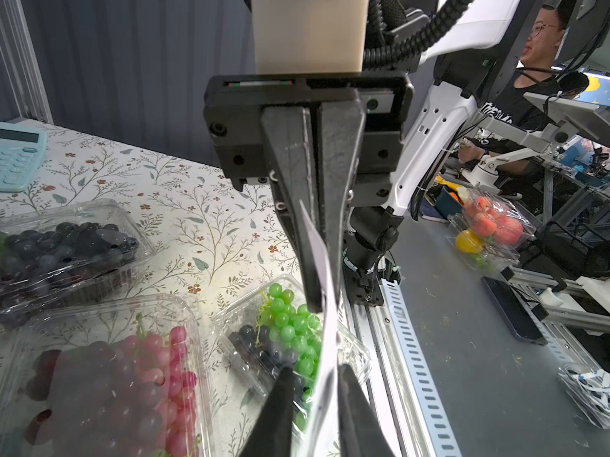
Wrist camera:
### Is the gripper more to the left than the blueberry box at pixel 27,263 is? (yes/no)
no

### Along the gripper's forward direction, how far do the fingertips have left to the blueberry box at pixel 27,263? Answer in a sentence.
The along-axis distance from the fingertips to the blueberry box at pixel 27,263 works out to 0.175 meters.

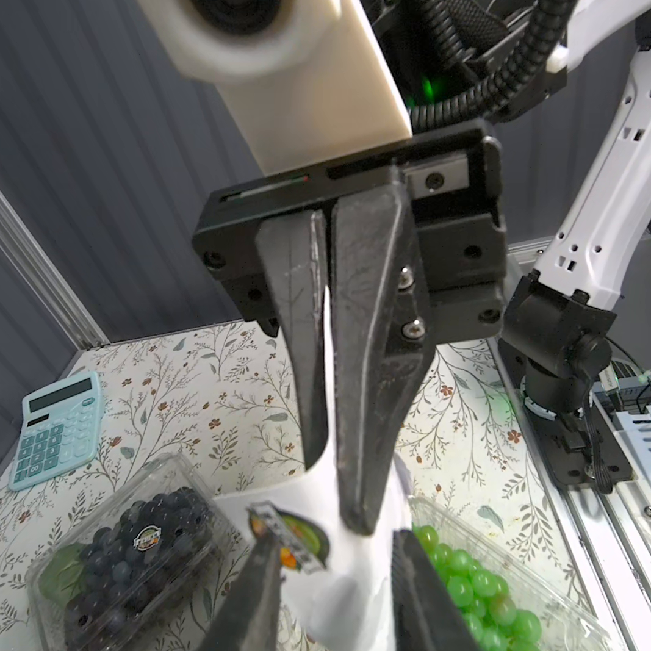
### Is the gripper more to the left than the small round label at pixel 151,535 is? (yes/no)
no

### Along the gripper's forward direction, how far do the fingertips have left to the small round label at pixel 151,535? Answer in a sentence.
The along-axis distance from the fingertips to the small round label at pixel 151,535 works out to 0.195 meters.

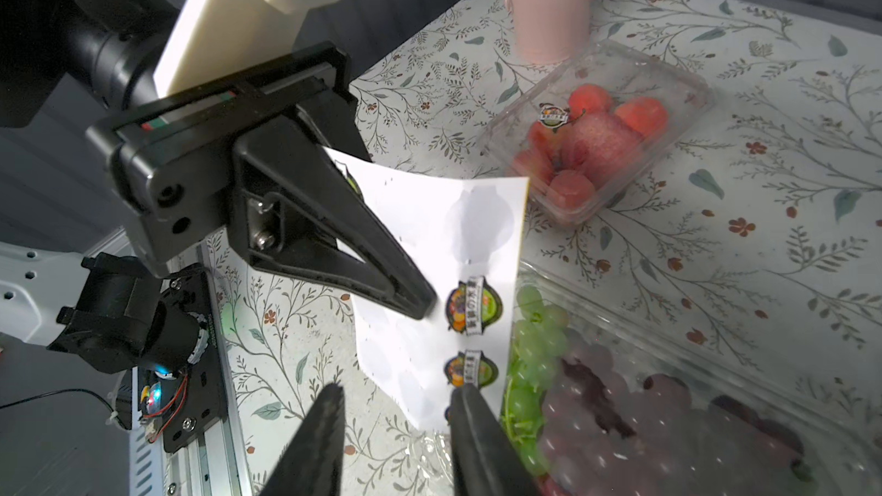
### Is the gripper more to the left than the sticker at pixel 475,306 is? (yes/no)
yes

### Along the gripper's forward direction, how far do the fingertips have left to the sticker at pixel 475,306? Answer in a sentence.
The along-axis distance from the fingertips to the sticker at pixel 475,306 works out to 0.022 meters.

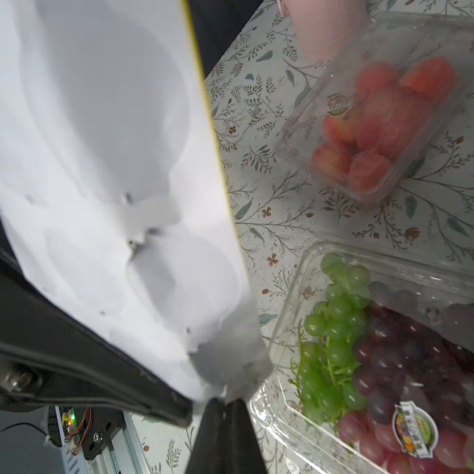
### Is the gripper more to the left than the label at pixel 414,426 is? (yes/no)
yes

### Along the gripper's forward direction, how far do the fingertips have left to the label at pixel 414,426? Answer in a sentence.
The along-axis distance from the fingertips to the label at pixel 414,426 works out to 0.042 meters.

